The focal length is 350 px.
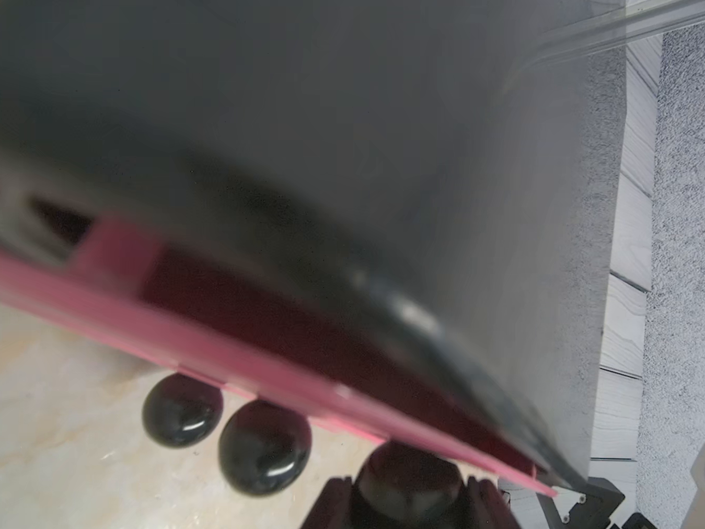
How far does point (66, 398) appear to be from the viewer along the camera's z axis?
0.161 metres

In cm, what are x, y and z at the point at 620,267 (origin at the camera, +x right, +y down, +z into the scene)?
(39.4, 0.4, 46.9)

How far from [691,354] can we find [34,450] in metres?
0.655

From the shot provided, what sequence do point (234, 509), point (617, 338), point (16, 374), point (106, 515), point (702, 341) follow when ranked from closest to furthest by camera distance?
point (16, 374) → point (106, 515) → point (234, 509) → point (702, 341) → point (617, 338)

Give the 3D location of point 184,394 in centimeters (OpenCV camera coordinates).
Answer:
(-7.3, 5.4, 16.3)

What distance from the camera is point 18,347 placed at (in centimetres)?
15.0

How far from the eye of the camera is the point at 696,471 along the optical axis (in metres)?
0.199

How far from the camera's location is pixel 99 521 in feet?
0.553

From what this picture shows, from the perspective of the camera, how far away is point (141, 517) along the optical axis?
0.593 feet

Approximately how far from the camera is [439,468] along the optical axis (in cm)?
8.6

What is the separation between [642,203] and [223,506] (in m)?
0.594

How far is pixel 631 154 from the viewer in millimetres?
459

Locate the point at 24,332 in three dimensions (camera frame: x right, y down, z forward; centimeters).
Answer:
(-12.5, 2.5, 15.2)

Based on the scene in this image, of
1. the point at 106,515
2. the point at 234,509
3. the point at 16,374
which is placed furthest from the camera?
the point at 234,509

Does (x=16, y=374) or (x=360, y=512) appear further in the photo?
(x=16, y=374)

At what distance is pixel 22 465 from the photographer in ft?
0.495

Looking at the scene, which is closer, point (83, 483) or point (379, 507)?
point (379, 507)

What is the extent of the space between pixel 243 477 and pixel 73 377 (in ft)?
0.301

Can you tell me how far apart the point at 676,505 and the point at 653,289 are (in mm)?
305

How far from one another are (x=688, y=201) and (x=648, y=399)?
27.3cm

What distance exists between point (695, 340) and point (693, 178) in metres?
0.207

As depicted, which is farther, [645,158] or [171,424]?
[645,158]

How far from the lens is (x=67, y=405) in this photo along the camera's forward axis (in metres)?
0.161
